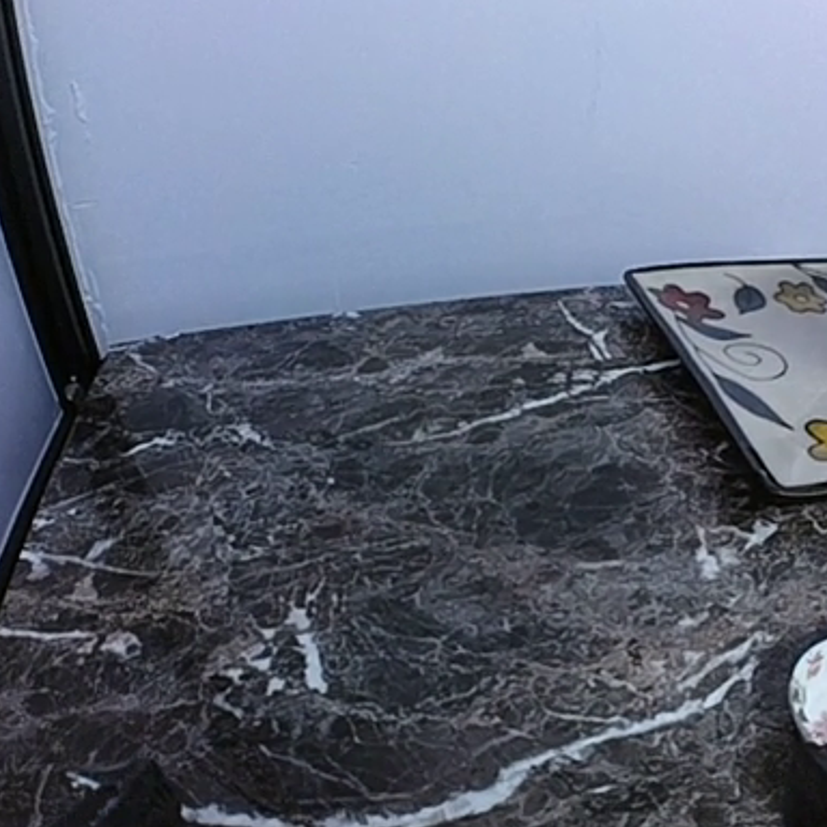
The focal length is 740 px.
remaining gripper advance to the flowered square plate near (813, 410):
0.24 meters
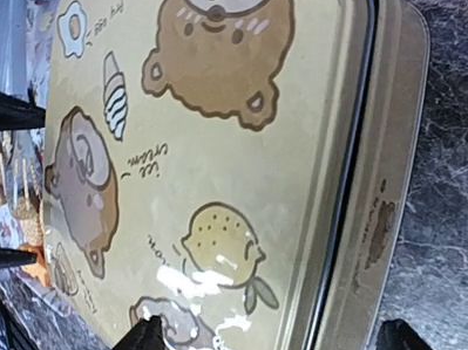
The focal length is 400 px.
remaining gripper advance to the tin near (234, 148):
0.04 meters
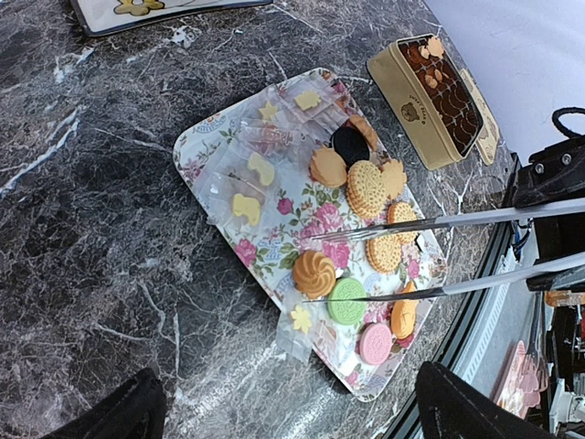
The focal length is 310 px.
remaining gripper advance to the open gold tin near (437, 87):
0.37 meters
